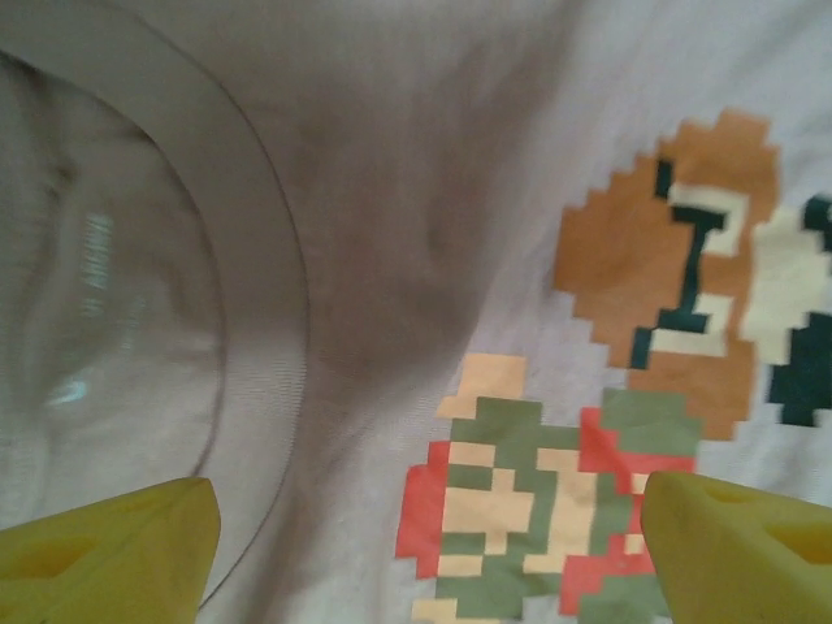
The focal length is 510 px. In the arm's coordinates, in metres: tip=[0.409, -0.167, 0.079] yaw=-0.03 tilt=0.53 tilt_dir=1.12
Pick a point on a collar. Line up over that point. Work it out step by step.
Collar: pixel (261, 326)
Spot straight below the gripper: (383, 434)
Error right in the picture: about -0.034 m
Error up in the picture: about 0.032 m
Picture right, in the arm's axes = (cos(yaw), sin(yaw)) = (cos(-0.03), sin(-0.03)) = (1.000, -0.030)
Picture up, in the arm's axes = (-sin(yaw), cos(yaw)) = (0.030, 1.000)
Move = error right * picture right + error up * picture up = -0.034 * (1.000, -0.030) + 0.032 * (0.030, 1.000) = (-0.033, 0.033) m
New position = tip + move = (0.409, -0.167) + (-0.033, 0.033) = (0.376, -0.134) m
Length of the move = sqrt((-0.033)^2 + 0.033^2) = 0.047 m
Lined up to begin with (within 0.02 m)? 0.047 >= 0.02, so no
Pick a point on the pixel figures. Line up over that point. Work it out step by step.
Pixel figures: pixel (611, 430)
Spot straight below the gripper: (383, 434)
Error right in the picture: about 0.075 m
Error up in the picture: about -0.004 m
Picture right, in the arm's axes = (cos(yaw), sin(yaw)) = (cos(-0.03), sin(-0.03)) = (1.000, -0.030)
Picture up, in the arm's axes = (-sin(yaw), cos(yaw)) = (0.030, 1.000)
Move = error right * picture right + error up * picture up = 0.075 * (1.000, -0.030) + (-0.004) * (0.030, 1.000) = (0.075, -0.006) m
New position = tip + move = (0.409, -0.167) + (0.075, -0.006) = (0.484, -0.173) m
Length of the move = sqrt(0.075^2 + (-0.006)^2) = 0.075 m
Lined up to begin with (within 0.02 m)? 0.075 >= 0.02, so no
